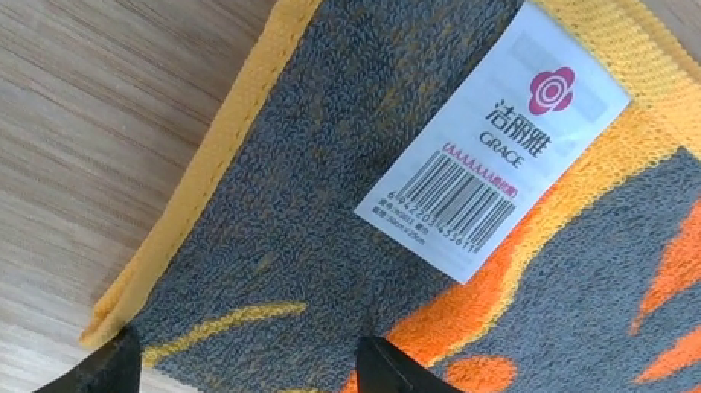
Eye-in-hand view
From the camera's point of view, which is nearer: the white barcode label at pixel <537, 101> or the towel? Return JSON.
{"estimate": "white barcode label"}
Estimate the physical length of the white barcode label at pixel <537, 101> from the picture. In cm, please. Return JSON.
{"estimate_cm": 5.2}
